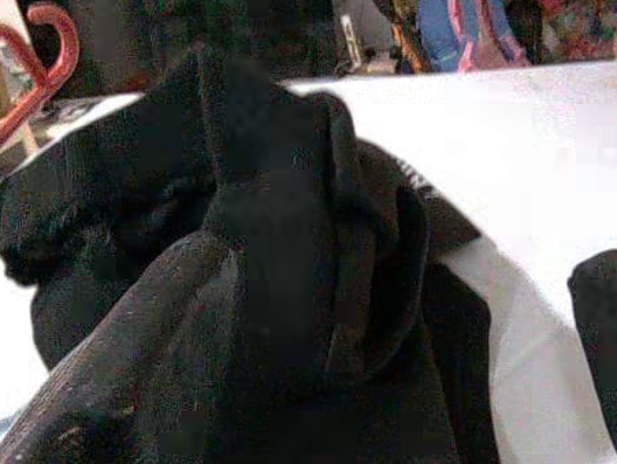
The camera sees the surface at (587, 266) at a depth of 3.8 inches.
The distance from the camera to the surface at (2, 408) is 10.8 inches.
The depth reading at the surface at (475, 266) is 12.9 inches.
